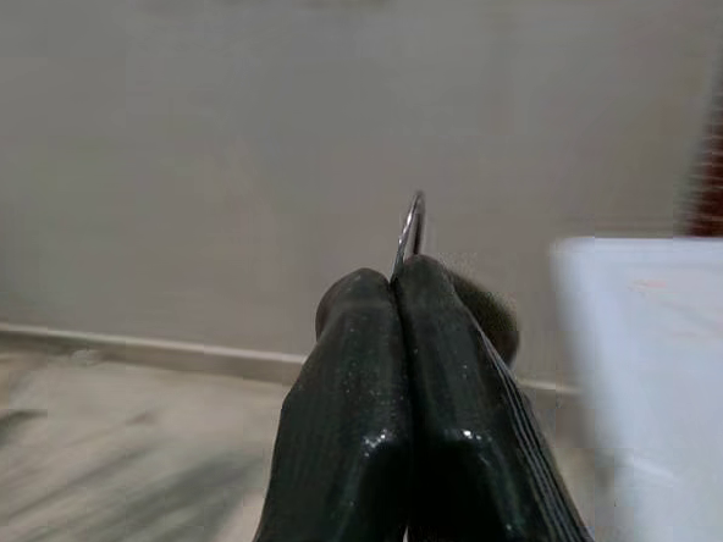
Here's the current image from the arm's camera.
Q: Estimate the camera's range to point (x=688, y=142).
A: 0.781 metres
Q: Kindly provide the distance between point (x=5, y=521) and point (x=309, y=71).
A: 1.039 metres
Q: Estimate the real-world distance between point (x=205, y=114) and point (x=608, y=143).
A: 0.688 metres
